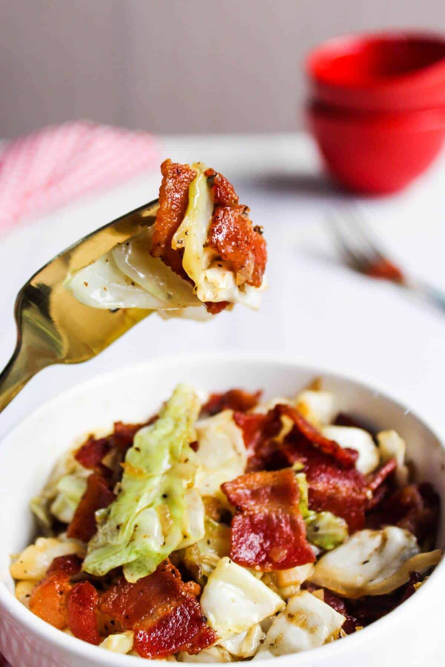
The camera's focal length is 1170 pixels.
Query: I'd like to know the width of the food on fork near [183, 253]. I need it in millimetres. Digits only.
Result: 42
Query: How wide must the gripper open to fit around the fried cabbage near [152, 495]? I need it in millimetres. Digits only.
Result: 25
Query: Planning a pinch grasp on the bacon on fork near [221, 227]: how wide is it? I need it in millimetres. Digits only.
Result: 25
